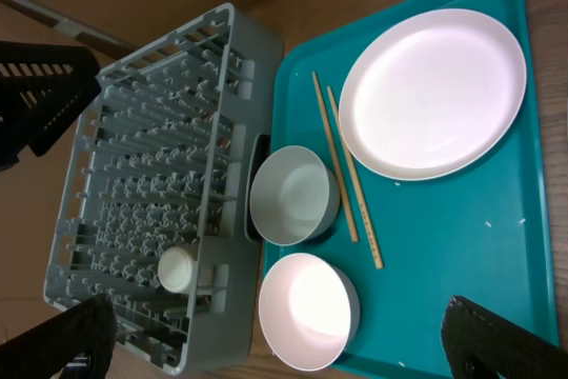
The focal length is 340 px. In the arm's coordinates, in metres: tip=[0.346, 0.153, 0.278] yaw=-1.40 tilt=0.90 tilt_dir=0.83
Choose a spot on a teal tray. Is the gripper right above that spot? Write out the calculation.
Teal tray: at (450, 256)
Where the gripper would land: (466, 285)
Error right in the image ≈ -0.011 m
Error up in the image ≈ 0.027 m
Image right, in the arm's axes = (cos(yaw), sin(yaw)) = (cos(-1.40), sin(-1.40)) = (0.170, -0.985)
Image up, in the arm's axes = (-sin(yaw), cos(yaw)) = (0.985, 0.170)
Move = error right × image right + error up × image up = -0.011 × (0.170, -0.985) + 0.027 × (0.985, 0.170) = (0.025, 0.015) m
New position = tip + move = (0.346, 0.153) + (0.025, 0.015) = (0.371, 0.168) m
Length of the move = √(0.025² + 0.015²) = 0.029 m
Lined up (within 0.02 m)? 0.029 ≥ 0.02, so no
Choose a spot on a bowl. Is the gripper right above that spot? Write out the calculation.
Bowl: at (293, 190)
Where the gripper would land: (466, 285)
Error right in the image ≈ -0.196 m
Error up in the image ≈ 0.118 m
Image right, in the arm's axes = (cos(yaw), sin(yaw)) = (cos(-1.40), sin(-1.40)) = (0.170, -0.985)
Image up, in the arm's axes = (-sin(yaw), cos(yaw)) = (0.985, 0.170)
Move = error right × image right + error up × image up = -0.196 × (0.170, -0.985) + 0.118 × (0.985, 0.170) = (0.083, 0.213) m
New position = tip + move = (0.346, 0.153) + (0.083, 0.213) = (0.429, 0.366) m
Length of the move = √(0.083² + 0.213²) = 0.229 m
Lined up (within 0.02 m)? 0.229 ≥ 0.02, so no
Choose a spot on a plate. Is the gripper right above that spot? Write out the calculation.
Plate: at (433, 90)
Where the gripper would land: (466, 285)
Error right in the image ≈ -0.009 m
Error up in the image ≈ 0.201 m
Image right, in the arm's axes = (cos(yaw), sin(yaw)) = (cos(-1.40), sin(-1.40)) = (0.170, -0.985)
Image up, in the arm's axes = (-sin(yaw), cos(yaw)) = (0.985, 0.170)
Move = error right × image right + error up × image up = -0.009 × (0.170, -0.985) + 0.201 × (0.985, 0.170) = (0.196, 0.043) m
New position = tip + move = (0.346, 0.153) + (0.196, 0.043) = (0.542, 0.196) m
Length of the move = √(0.196² + 0.043²) = 0.201 m
Lined up (within 0.02 m)? 0.201 ≥ 0.02, so no
